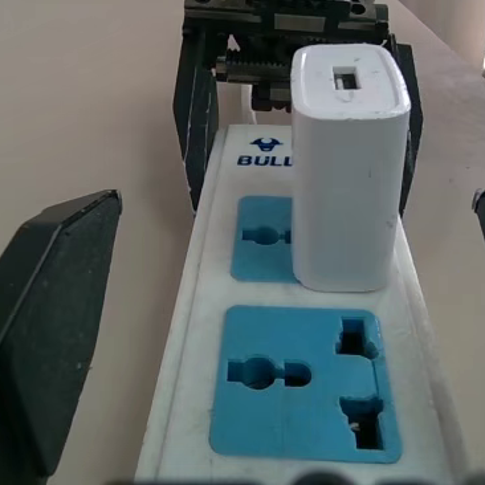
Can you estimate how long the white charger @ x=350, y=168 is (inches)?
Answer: 2.4
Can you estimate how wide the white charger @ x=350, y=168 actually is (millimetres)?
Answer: 24
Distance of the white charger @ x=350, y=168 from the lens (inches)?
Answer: 4.4
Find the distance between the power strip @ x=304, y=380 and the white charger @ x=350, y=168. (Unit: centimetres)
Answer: 4.7
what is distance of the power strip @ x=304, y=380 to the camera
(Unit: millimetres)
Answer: 113
